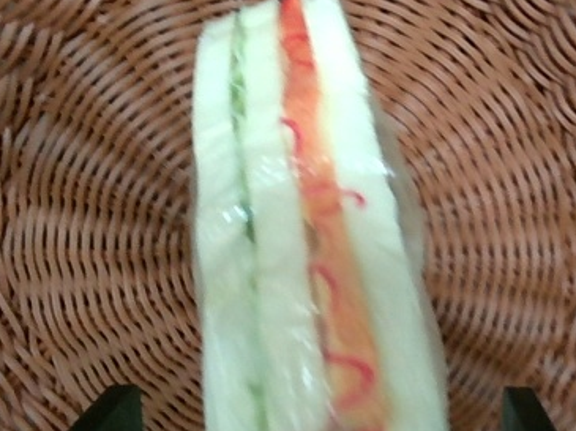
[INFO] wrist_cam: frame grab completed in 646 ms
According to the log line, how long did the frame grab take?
The frame grab took 646 ms.

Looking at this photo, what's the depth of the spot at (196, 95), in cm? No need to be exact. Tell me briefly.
16 cm from the camera.

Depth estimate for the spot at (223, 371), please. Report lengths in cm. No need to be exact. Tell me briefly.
Looks like 13 cm.

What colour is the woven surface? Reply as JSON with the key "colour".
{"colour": "brown"}

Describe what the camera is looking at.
A sandwich in clear plastic wrapping lies on a brown woven wicker surface. It has layers of white bread with a green filling on one side and an orange filling on the other, with red squiggles across it. The dark tips of a gripper show at the bottom left and bottom right.

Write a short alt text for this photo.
Wrapped sandwich on brown wicker

